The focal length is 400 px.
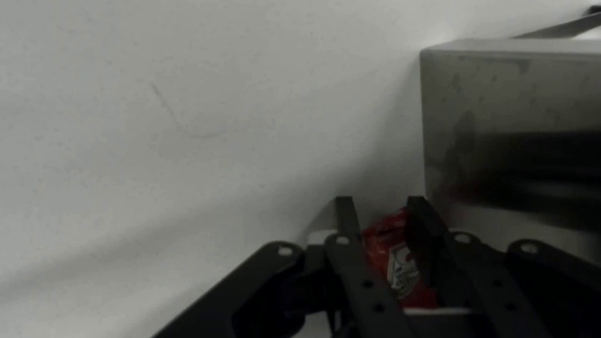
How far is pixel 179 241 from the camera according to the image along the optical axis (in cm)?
14.2

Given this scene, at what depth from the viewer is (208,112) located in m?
0.132

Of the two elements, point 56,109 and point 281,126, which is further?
point 281,126

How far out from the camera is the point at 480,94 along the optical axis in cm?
14.0

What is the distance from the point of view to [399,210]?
0.181m

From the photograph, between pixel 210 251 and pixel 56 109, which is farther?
pixel 210 251

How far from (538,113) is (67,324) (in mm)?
167

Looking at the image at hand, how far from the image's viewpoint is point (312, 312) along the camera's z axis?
12.3 centimetres

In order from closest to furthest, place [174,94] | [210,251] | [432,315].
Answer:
1. [432,315]
2. [174,94]
3. [210,251]

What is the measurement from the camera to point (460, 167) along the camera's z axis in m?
0.162

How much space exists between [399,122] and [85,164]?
0.390 feet

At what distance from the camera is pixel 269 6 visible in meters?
0.130

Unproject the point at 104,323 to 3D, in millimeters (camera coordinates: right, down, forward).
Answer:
(-68, 54, 139)

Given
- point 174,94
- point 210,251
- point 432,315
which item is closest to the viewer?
point 432,315

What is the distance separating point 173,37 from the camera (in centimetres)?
12.0

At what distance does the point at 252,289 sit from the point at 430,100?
109 millimetres

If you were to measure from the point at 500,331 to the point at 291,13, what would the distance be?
0.361 feet

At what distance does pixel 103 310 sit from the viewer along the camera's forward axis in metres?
0.138

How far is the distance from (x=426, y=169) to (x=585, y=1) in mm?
120

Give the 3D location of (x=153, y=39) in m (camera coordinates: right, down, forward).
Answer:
(-0.043, -0.038, 0.118)

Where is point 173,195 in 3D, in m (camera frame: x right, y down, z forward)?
(-0.043, 0.009, 0.136)

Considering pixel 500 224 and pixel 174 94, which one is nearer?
pixel 174 94

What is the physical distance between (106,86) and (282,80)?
0.055 metres
